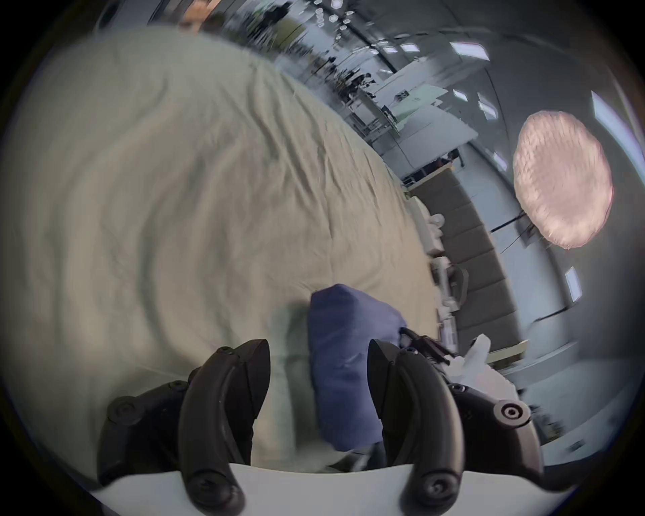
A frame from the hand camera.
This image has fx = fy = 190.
**I wonder if point 440,182 is further away from the camera than point 401,195. Return a boolean.**
true

**what is distance of point 169,202 to the camera**
4.7 inches

**nearer the camera? point 248,210 or point 350,119**
point 248,210

**How far off is point 401,195 from point 311,287?**
35.1 inches

**Estimate the distance that separates point 350,119 and point 248,210.**
195.2 inches

